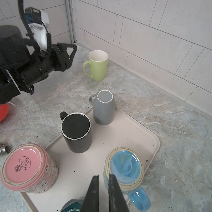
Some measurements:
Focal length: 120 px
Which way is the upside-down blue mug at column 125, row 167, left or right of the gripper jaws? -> right
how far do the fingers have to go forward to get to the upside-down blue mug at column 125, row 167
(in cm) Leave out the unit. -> 11.4
